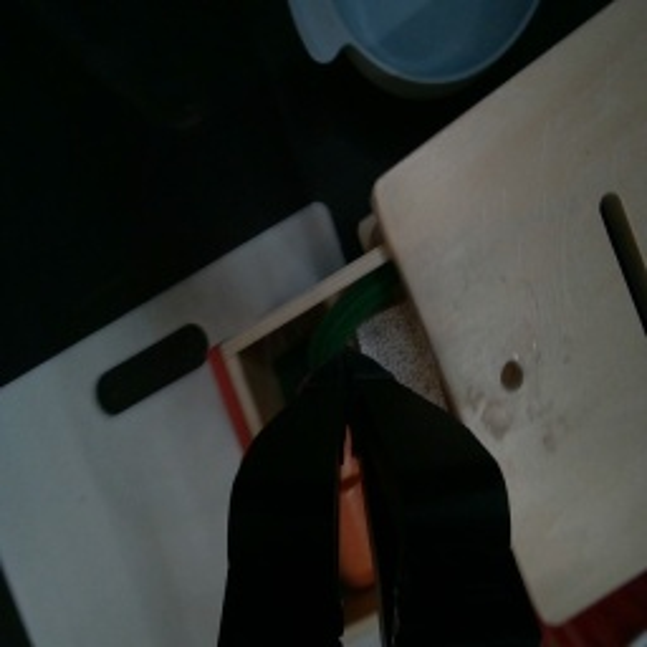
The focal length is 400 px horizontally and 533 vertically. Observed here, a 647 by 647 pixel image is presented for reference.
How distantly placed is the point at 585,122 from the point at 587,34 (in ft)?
0.08

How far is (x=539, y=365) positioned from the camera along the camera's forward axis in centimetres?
15.8

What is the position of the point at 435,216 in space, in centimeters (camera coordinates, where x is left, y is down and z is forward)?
(-4.4, -3.4, 15.6)

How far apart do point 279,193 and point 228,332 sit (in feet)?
0.25

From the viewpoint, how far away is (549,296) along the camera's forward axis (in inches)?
6.14

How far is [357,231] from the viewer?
25.6 cm

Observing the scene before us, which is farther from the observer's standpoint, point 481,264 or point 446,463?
point 481,264

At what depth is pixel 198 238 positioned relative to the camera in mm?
260

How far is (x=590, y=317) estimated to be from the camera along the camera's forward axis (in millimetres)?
156

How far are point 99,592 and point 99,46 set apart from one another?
0.906 feet

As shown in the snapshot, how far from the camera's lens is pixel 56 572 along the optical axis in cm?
27.6

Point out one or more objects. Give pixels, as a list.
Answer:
- open drawer (233, 405)

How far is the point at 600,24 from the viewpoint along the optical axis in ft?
0.50

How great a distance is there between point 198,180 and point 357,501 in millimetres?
179

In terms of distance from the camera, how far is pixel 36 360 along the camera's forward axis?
26.8 cm

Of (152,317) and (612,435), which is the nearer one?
(612,435)

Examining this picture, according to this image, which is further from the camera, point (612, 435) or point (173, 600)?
point (173, 600)

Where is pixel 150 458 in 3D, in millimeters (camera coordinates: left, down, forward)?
(118, 64, 269)
